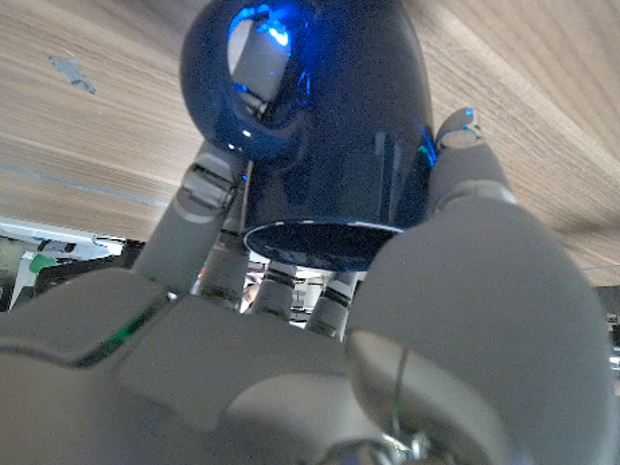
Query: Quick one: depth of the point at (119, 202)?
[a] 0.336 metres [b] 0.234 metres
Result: a
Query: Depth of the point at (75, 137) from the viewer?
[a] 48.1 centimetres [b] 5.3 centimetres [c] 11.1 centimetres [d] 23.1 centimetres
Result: d
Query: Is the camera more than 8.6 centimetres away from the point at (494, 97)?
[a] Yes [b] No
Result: a
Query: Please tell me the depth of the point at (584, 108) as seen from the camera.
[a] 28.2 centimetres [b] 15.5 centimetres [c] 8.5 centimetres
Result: b
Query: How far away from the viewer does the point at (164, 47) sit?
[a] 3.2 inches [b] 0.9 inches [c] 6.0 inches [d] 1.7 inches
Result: c
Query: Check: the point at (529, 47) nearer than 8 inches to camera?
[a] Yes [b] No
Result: a
